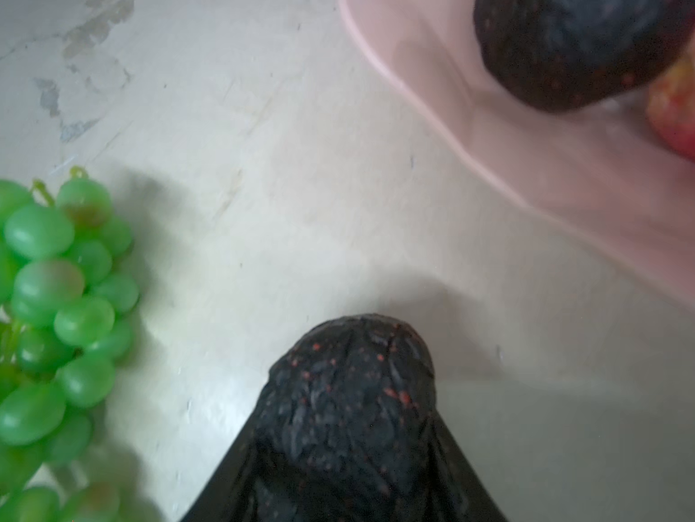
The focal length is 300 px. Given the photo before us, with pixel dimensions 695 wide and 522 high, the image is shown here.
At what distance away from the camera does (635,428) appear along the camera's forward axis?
0.338 feet

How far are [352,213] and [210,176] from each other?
7.8cm

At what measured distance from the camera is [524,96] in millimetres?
97

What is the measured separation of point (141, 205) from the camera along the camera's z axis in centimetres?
16.1

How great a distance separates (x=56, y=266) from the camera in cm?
10.9

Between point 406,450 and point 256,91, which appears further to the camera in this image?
point 256,91

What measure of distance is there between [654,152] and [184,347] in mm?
197

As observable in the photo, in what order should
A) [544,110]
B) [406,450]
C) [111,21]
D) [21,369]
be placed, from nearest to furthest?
[406,450]
[544,110]
[21,369]
[111,21]

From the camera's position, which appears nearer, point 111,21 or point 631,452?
point 631,452

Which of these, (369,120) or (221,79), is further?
(221,79)

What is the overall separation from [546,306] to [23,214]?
19.3 cm

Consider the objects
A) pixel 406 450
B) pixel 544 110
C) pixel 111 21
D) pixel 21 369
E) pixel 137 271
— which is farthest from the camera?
pixel 111 21

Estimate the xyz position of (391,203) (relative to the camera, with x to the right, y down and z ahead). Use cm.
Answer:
(1.9, -2.4, 13.5)

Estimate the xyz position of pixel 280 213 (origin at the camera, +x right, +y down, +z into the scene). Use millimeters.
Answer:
(-32, -21, 144)

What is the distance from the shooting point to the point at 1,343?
12.1cm

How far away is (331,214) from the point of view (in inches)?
5.47

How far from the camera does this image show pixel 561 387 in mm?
109

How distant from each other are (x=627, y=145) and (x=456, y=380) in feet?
0.326

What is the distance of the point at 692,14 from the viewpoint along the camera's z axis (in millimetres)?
74

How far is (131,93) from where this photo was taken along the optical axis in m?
0.181

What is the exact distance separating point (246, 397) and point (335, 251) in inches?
2.72

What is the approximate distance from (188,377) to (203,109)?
13.2cm

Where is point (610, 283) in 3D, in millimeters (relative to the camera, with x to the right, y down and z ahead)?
(95, 7, 113)
